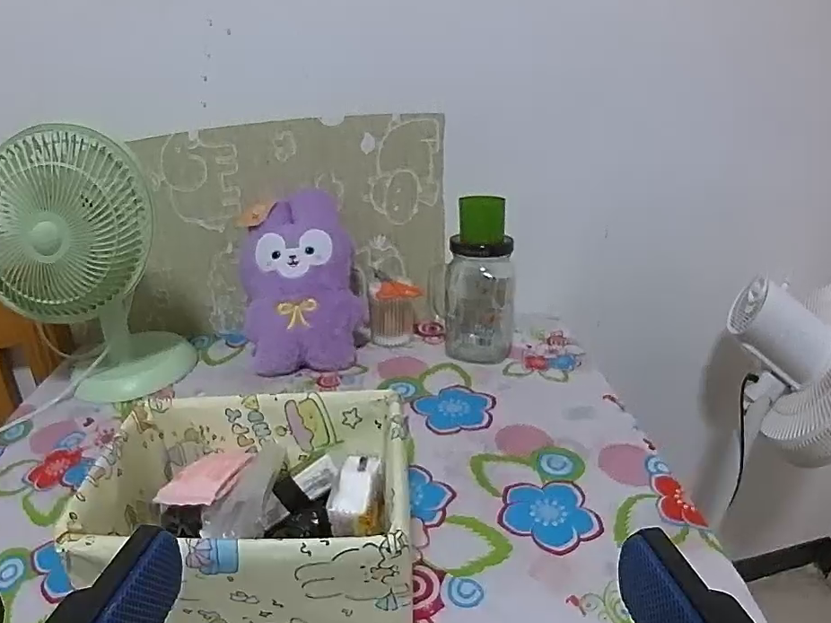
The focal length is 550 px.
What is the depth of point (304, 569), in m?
0.257
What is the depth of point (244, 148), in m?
0.646
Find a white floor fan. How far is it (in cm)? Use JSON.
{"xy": [829, 351], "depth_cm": 58.7}
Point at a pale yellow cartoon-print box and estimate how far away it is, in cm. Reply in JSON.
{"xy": [340, 594], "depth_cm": 26.7}
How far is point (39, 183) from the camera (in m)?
0.437
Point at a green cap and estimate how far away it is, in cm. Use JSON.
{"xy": [480, 214], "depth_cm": 57.3}
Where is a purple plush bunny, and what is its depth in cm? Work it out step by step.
Location: (295, 266)
Opposite edges: (242, 285), (350, 277)
Apparent span = √((350 − 242)² + (285 − 277)²) = 108 px
Actual span ≈ 12.8 cm
Distance = focal length × actual span ÷ apparent span = 550 × 12.8 ÷ 108 = 65.2 cm
